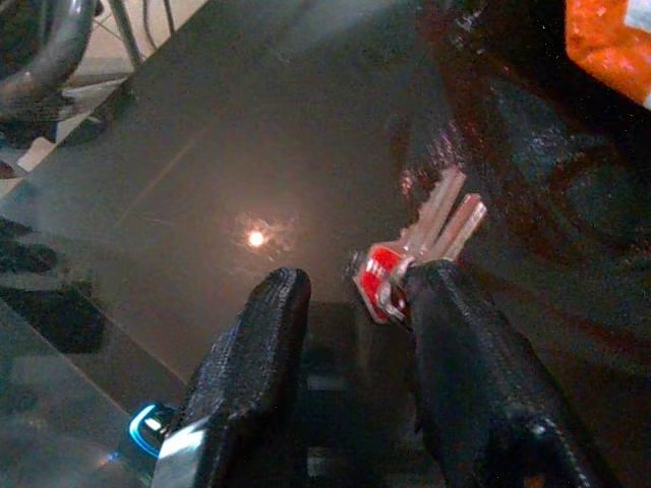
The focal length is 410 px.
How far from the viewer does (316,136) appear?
0.503 feet

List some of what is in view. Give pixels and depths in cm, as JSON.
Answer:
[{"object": "red tag", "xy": [378, 278], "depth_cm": 11.5}]

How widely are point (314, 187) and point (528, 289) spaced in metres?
0.077

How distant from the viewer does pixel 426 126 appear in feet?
0.496

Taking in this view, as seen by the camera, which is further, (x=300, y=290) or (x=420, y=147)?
(x=420, y=147)

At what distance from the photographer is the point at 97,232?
0.146 meters

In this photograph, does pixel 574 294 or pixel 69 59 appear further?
pixel 69 59

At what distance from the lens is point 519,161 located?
0.143 m

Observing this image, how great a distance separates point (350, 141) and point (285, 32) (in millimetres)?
61

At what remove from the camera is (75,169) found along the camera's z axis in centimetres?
15.7

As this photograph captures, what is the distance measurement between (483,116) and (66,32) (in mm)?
336

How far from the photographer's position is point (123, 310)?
0.133 m

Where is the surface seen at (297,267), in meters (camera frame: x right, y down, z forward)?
(-0.009, 0.009, 0.134)

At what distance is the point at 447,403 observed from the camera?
0.075 m

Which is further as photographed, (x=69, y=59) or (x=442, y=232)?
(x=69, y=59)

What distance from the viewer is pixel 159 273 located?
137 millimetres

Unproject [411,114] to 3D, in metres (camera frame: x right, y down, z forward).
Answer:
(0.032, -0.047, 0.154)

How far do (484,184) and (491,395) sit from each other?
0.094m
